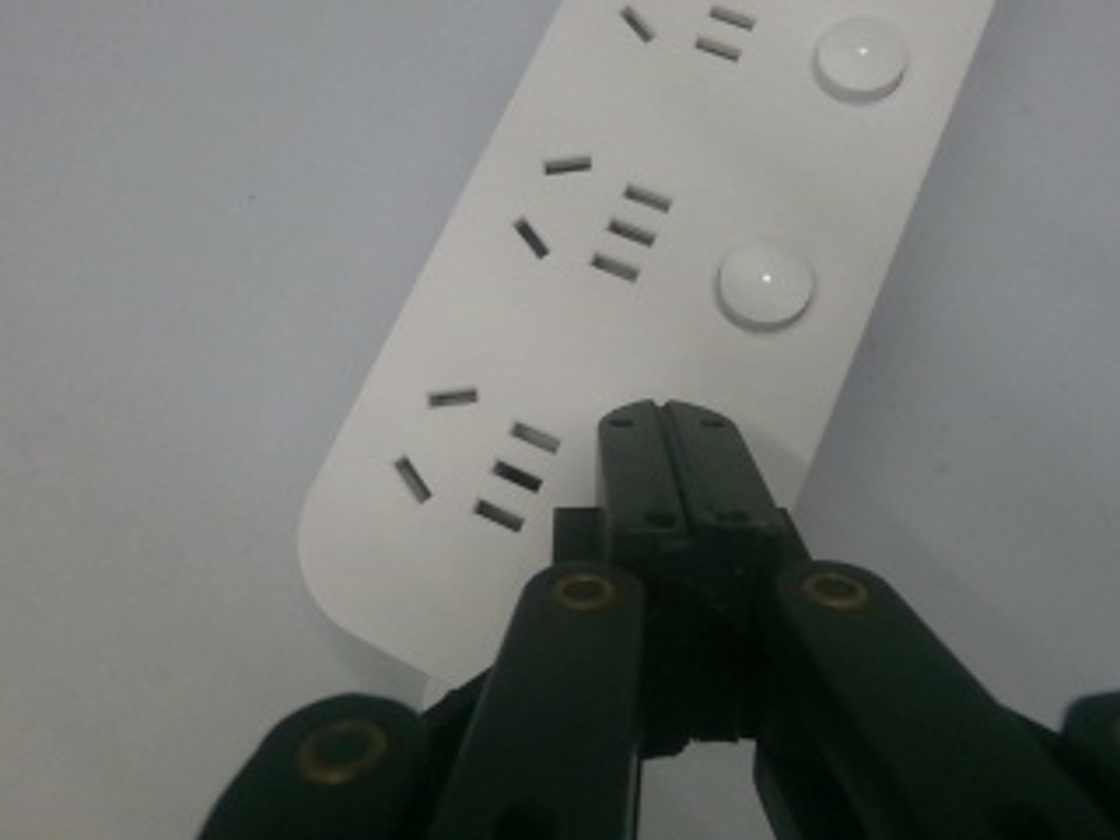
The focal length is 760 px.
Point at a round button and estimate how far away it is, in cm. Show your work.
Pixel: (862, 50)
Opposite edges: (817, 61), (908, 61)
Apparent size = 908 - 817 = 91 px
Actual size ≈ 1.4 cm
Distance = focal length × actual size / apparent size = 760 × 1.4 / 91 = 11.7 cm
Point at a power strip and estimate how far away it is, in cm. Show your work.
Pixel: (656, 271)
Opposite edges: (460, 207), (832, 401)
Apparent size = √((832 - 460)² + (401 - 207)²) = 420 px
Actual size ≈ 6.6 cm
Distance = focal length × actual size / apparent size = 760 × 6.6 / 420 = 11.9 cm
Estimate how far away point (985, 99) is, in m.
0.154
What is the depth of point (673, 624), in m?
0.074
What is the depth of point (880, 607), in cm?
6.7
